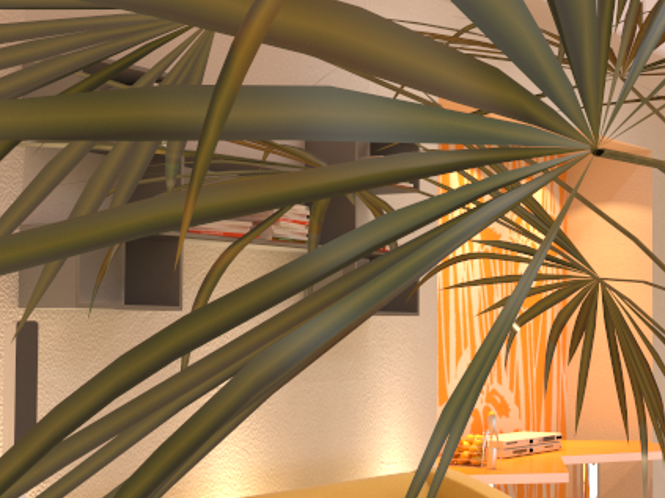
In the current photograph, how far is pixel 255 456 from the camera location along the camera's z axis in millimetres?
5413

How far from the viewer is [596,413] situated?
8908 millimetres

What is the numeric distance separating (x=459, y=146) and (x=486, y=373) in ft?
23.4

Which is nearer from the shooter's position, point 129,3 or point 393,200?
point 129,3

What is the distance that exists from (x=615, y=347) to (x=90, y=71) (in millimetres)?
2183

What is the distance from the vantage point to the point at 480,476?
6597 mm

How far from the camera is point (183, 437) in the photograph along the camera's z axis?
65 centimetres

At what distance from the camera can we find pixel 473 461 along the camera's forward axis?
6.94 m

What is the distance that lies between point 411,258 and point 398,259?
0.15 feet

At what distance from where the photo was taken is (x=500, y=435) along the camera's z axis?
25.4 feet

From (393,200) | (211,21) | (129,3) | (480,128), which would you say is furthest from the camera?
(393,200)

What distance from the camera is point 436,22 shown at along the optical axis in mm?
6622

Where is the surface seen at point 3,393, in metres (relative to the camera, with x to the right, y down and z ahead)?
(-0.94, 0.42, 4.08)

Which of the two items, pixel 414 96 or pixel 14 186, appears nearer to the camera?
pixel 414 96

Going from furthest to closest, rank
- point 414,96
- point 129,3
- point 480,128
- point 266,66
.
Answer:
1. point 266,66
2. point 414,96
3. point 480,128
4. point 129,3

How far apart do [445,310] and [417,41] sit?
23.7ft

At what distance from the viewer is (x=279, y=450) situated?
5.54 meters

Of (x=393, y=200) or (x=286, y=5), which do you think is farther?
(x=393, y=200)

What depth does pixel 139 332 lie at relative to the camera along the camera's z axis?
16.1ft

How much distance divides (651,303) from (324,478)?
3.65 m

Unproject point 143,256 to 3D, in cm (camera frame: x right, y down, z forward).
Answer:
(-64, 3, 481)

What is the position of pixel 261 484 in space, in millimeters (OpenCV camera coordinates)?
(-273, 918, 5439)

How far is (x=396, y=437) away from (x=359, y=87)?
1.57 m
